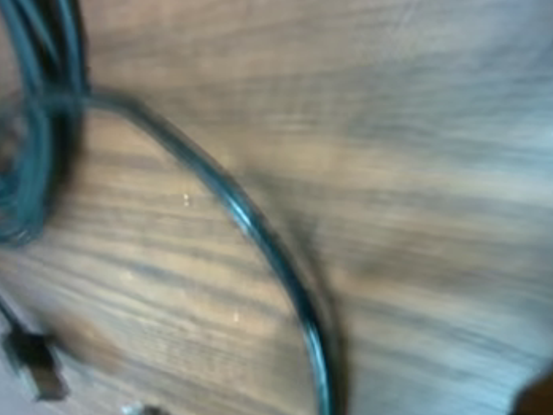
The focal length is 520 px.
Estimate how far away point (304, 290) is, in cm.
10.7
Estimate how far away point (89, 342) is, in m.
0.159
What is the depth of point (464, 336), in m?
0.095
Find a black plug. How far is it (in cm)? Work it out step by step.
Position in the image: (32, 360)
Edge pixels: (22, 330), (45, 399)
Size in the image = √((45 − 22)² + (399 − 330)²) = 73 px
Real size ≈ 2.4 cm
Distance = focal length × real size ÷ size in the image = 520 × 2.4 ÷ 73 = 17.1 cm
